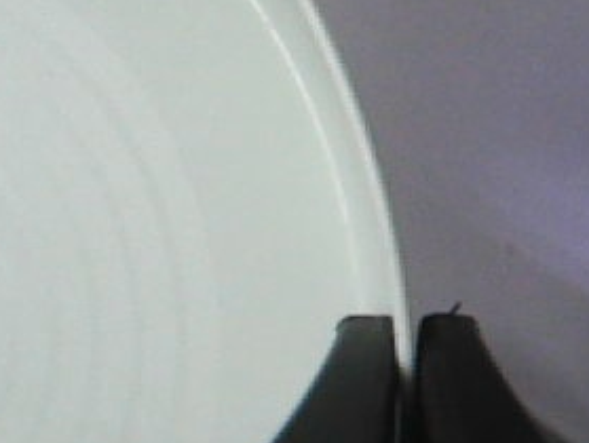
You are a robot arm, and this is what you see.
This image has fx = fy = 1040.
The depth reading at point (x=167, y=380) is 5.7 inches.
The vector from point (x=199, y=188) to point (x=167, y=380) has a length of 1.0 inches.
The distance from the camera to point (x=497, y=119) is 43.9 inches.
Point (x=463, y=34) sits 44.9 inches from the camera.
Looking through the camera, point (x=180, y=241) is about 5.6 inches away.
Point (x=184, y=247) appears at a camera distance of 5.6 inches.
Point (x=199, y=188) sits 5.5 inches from the camera.
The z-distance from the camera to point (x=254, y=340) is 5.4 inches.
